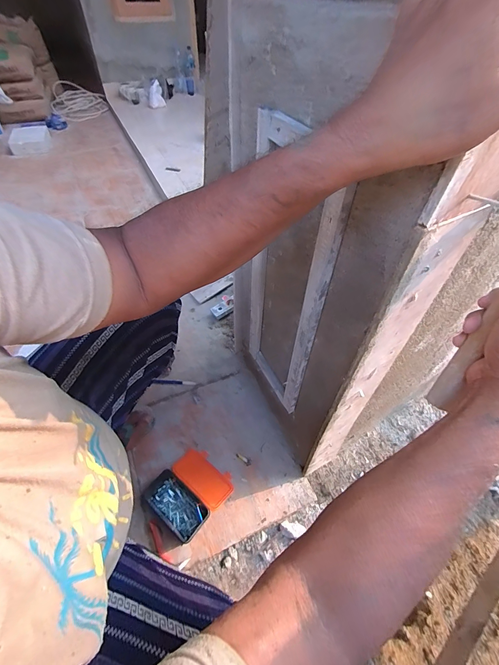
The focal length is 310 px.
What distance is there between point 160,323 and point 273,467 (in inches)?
18.28

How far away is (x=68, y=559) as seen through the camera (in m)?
0.258

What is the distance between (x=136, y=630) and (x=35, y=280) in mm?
399

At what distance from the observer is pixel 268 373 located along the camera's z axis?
74.7cm

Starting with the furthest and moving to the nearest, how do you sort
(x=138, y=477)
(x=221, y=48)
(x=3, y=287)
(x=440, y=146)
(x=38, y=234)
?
1. (x=138, y=477)
2. (x=221, y=48)
3. (x=38, y=234)
4. (x=3, y=287)
5. (x=440, y=146)

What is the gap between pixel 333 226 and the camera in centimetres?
35.7

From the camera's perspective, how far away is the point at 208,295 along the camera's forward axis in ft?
3.655

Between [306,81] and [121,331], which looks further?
[121,331]

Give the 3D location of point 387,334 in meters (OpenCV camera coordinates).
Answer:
(0.171, 0.002, 0.378)

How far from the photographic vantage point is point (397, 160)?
0.195 metres

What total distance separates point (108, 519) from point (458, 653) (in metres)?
0.506

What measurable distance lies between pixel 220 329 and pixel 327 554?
81.8 cm

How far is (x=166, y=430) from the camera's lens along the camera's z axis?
0.801 m

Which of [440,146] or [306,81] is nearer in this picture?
[440,146]

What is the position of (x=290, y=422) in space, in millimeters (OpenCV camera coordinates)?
(96, 213, 724)

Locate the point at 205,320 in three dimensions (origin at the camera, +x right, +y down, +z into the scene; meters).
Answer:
(-0.152, -0.043, 1.064)

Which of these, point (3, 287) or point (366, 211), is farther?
point (366, 211)

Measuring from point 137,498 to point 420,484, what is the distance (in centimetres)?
65.3

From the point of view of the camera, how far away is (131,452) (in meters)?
0.773

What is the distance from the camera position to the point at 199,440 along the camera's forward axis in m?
0.792

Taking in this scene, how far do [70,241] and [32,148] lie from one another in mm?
2351

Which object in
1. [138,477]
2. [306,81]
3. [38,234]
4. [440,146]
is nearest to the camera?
[440,146]

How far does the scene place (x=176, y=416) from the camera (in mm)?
826
